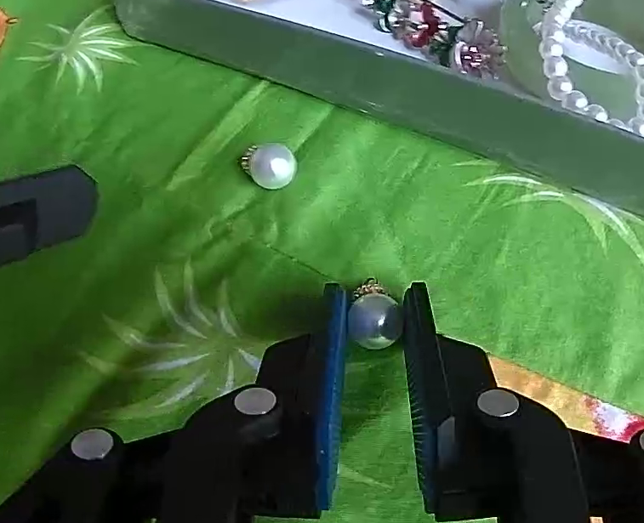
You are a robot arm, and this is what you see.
Q: How far into the scene is point (108,427), counting from the camera, in mm?
A: 124 millimetres
Q: How far is point (108,427) located from point (191,354), in mm?
A: 30 millimetres
Q: How far into the scene is point (605,272), counting from the camera, in mm?
A: 131 millimetres
Q: Find the distance between point (457,439) and the camera. (in mm)
A: 75 millimetres
